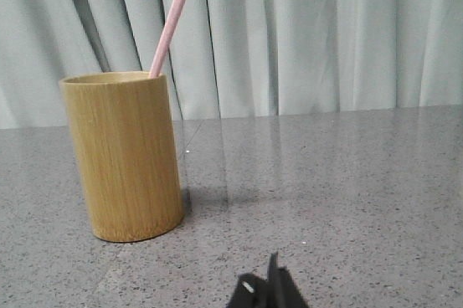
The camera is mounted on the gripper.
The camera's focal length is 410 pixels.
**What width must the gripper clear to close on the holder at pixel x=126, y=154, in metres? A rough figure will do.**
0.08 metres.

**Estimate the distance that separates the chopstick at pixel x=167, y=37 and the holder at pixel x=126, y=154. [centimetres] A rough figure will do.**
9 centimetres.

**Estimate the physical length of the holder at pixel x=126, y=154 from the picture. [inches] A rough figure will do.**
6 inches.

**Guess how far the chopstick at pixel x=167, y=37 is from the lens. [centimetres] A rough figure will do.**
31 centimetres.

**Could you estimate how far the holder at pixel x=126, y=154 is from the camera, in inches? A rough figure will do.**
12 inches.

